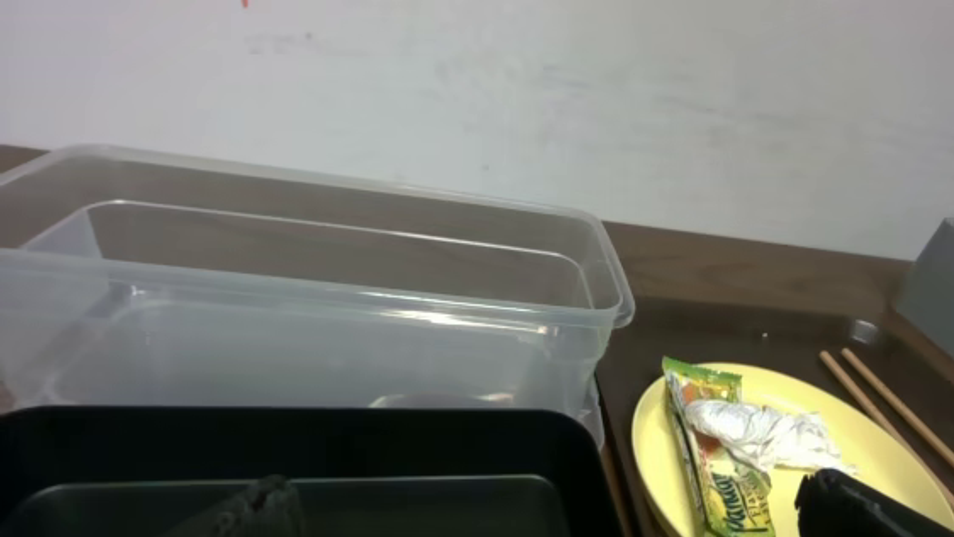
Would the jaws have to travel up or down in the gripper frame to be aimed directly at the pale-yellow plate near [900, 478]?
Down
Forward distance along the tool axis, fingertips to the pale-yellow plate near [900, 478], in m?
0.182 metres
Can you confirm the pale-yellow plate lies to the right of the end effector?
Yes
